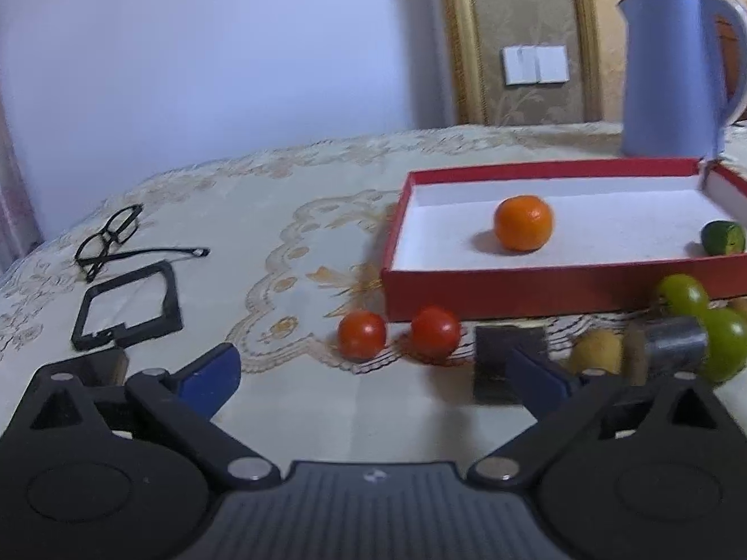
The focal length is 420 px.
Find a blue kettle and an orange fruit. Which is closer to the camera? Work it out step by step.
Blue kettle: at (677, 112), depth ≈ 39.3 cm
Orange fruit: at (523, 220), depth ≈ 27.4 cm
Compare the depths: 27.4 < 39.3
Closer to the camera: orange fruit
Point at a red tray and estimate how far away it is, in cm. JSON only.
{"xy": [630, 217], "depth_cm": 30.9}
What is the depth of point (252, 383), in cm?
20.5
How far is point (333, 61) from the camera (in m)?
0.93
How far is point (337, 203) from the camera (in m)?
0.44
